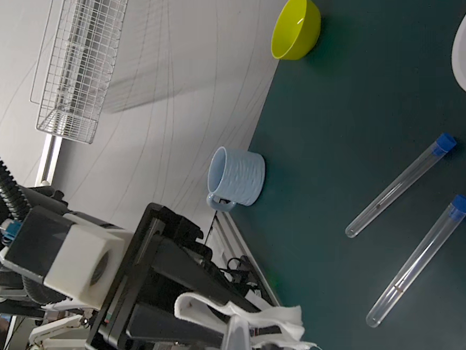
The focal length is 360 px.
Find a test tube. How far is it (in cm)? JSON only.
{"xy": [443, 145], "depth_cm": 34.5}
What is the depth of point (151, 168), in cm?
77.9
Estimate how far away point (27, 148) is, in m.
0.689
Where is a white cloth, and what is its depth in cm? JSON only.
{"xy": [193, 308], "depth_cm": 21.9}
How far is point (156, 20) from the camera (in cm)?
69.7
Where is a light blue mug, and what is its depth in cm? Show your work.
Position in the image: (235, 167)
Edge pixels: (208, 176), (262, 185)
Span in pixels = √((262 - 208)² + (185 - 176)²) = 55 px
Real span ≈ 10.9 cm
Depth = focal length × real span / span in pixels = 360 × 10.9 / 55 = 71.3 cm
